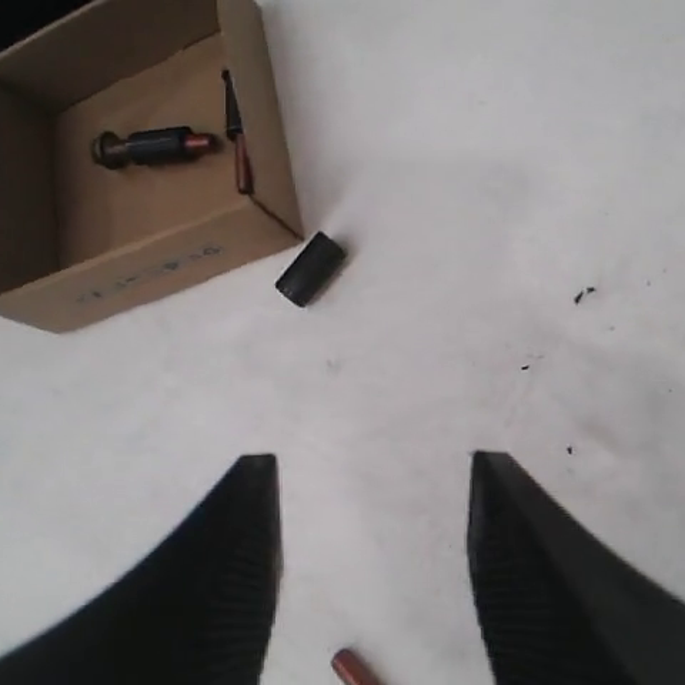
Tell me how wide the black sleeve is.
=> Approximately 0.018 m.
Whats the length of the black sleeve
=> About 0.033 m, I think.
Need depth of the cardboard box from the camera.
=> 0.328 m, roughly.
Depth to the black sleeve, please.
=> 0.312 m or so.
